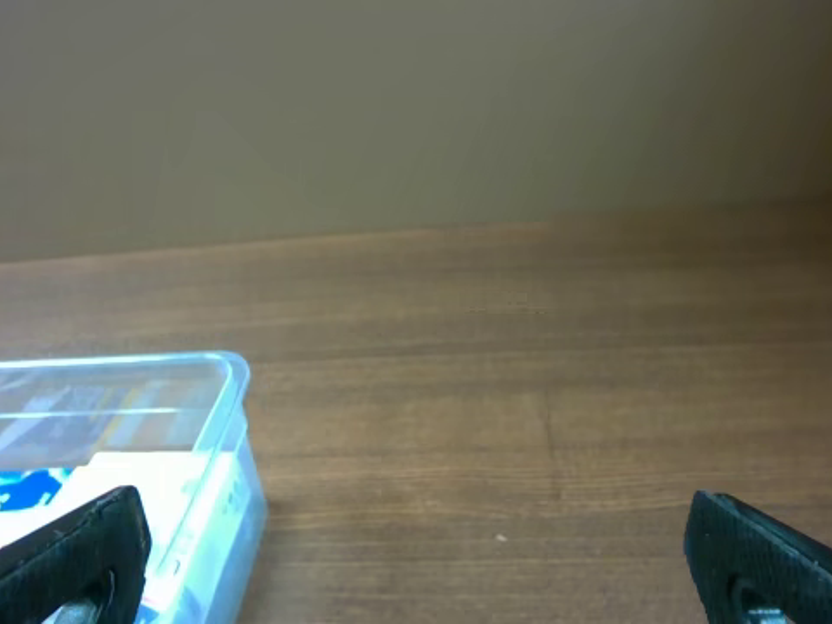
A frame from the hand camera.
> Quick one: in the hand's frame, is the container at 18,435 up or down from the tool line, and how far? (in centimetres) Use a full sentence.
In the end effector's frame, the vertical correction needed to align with the container at 18,435 is 12.2 centimetres down.
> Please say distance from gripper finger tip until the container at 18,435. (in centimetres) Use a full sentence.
The Euclidean distance from the gripper fingertips to the container at 18,435 is 31.8 centimetres.
